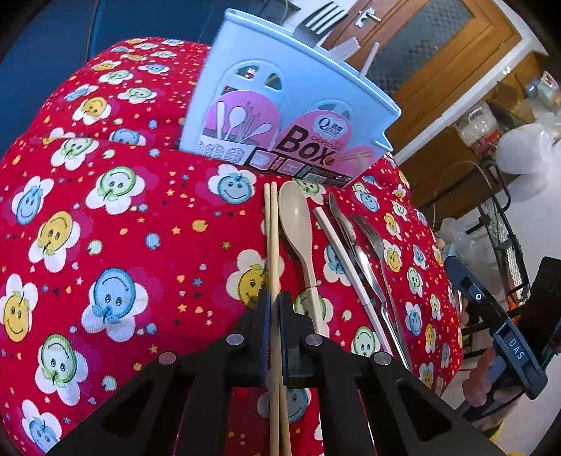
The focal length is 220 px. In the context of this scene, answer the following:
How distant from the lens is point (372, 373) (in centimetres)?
5.9

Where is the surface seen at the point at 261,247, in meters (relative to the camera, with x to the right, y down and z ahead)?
(-0.012, 0.013, 0.144)

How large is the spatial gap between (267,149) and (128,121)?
0.448ft

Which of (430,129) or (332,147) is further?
(430,129)

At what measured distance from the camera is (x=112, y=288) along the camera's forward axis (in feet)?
0.288

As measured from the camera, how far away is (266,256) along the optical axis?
14.3 centimetres

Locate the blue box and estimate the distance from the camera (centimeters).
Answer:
(289,102), 13.0 centimeters

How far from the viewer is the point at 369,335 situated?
15.1cm

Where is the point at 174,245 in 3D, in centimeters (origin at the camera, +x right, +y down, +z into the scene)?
(-6.2, 1.0, 11.7)

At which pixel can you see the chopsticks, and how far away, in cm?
[272,244], 14.0 cm

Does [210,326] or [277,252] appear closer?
[210,326]

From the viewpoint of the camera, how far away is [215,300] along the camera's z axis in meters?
0.115

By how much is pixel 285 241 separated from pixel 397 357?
0.477ft

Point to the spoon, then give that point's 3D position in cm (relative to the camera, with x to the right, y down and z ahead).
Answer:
(299, 227), at (1.4, 0.0, 15.5)

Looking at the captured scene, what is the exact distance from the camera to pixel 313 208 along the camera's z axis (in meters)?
0.188

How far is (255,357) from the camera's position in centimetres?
7.0

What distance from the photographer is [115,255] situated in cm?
9.6

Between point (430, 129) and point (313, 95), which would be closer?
point (313, 95)

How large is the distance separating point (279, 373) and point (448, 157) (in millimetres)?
1352

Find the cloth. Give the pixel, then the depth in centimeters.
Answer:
(103,244), 9.4 centimeters

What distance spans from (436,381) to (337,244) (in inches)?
8.76
